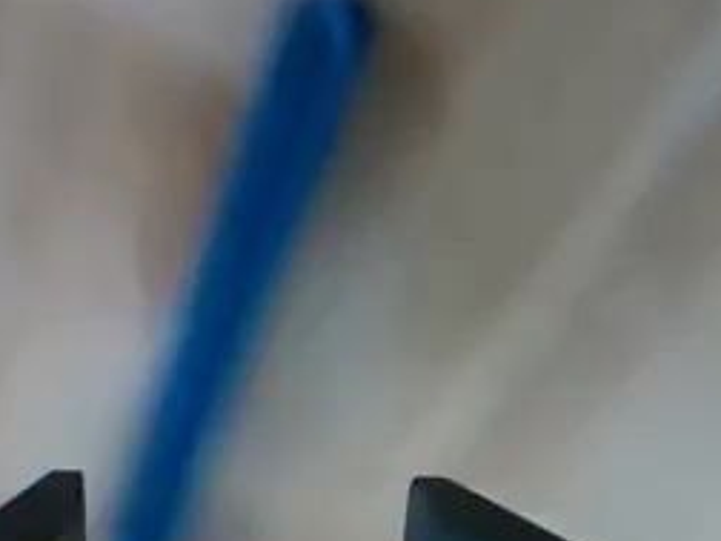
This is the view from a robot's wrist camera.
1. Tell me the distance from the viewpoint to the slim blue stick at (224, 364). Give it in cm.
about 13.8 centimeters
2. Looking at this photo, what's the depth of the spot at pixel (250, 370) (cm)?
about 13.9 centimeters
